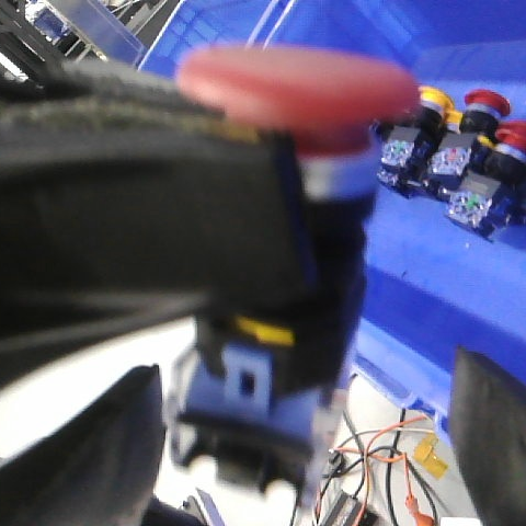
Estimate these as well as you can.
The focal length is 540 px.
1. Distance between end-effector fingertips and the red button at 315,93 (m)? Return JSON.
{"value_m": 0.068}
